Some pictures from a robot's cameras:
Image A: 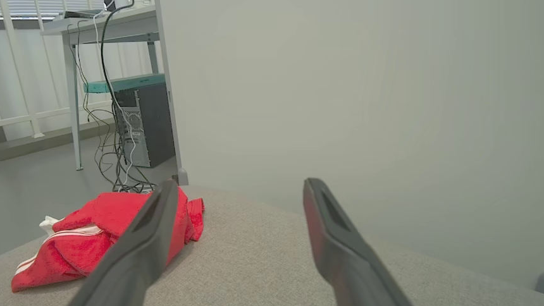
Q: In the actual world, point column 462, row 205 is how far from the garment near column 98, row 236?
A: Around 59.5 centimetres, point to point.
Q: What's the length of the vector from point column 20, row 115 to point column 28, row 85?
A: Approximately 24.0 centimetres.
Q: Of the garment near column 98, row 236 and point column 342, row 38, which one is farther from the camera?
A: Point column 342, row 38 is further.
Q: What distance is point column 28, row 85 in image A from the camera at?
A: It's about 217.8 centimetres away.
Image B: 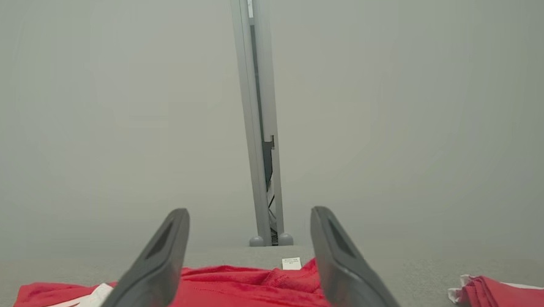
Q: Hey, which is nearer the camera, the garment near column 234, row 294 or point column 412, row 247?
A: The garment near column 234, row 294, it seems.
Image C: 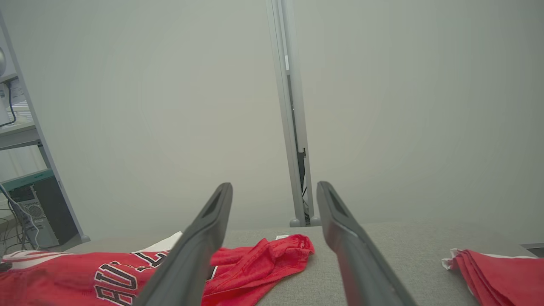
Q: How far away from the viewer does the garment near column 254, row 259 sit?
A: Roughly 32.3 centimetres from the viewpoint.
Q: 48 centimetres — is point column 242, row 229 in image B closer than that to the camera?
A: no
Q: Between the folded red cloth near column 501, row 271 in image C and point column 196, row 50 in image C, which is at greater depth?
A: Point column 196, row 50 in image C is the farther one.
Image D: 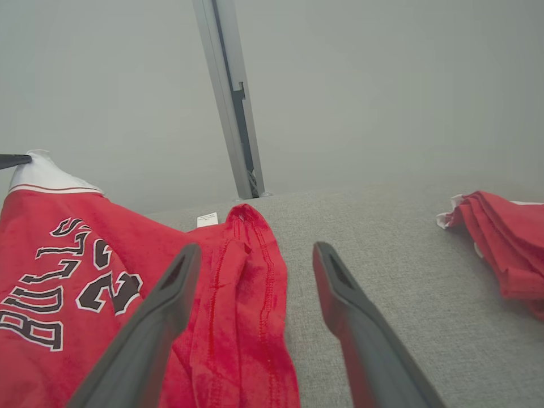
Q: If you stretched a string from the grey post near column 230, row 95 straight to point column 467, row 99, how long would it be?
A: Looks like 50.7 centimetres.
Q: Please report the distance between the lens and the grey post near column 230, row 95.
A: Approximately 61.6 centimetres.
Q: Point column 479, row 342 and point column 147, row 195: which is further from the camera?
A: Point column 147, row 195 is the farther one.
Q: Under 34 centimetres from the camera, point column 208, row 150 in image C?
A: no
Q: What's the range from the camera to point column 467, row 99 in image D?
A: 63.4 centimetres from the camera.
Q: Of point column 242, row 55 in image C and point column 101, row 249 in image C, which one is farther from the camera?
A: Point column 242, row 55 in image C is further away.
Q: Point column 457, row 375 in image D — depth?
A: It's 15.2 centimetres away.
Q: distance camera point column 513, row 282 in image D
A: About 16.9 centimetres.
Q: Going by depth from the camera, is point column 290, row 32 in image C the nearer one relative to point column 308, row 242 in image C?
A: no
